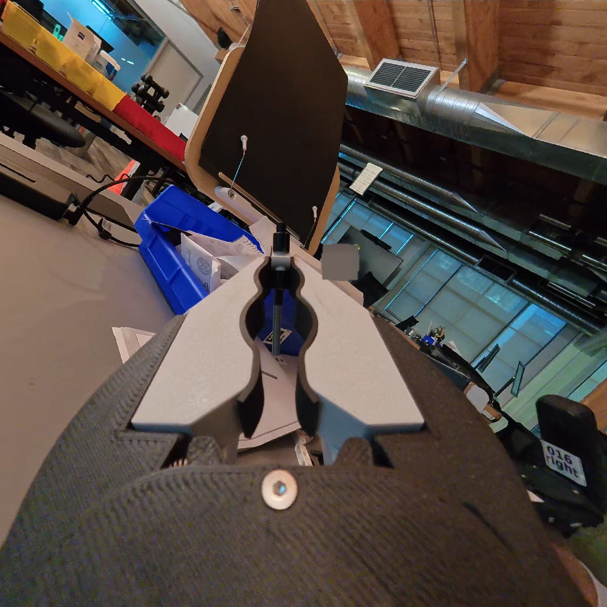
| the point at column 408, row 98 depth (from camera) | 291.9 centimeters |
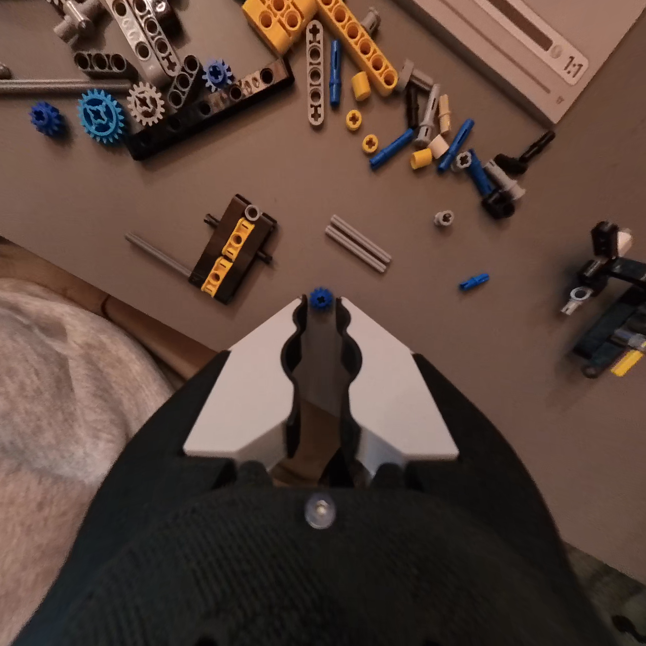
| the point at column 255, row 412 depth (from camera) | 7.3 centimeters |
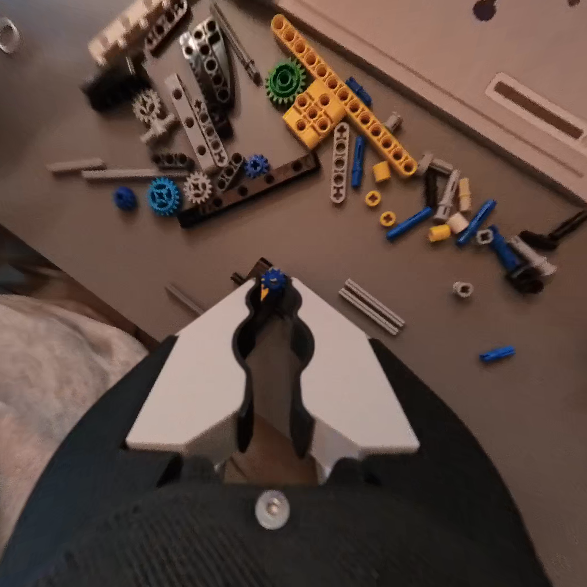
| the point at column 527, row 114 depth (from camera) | 14.8 centimeters |
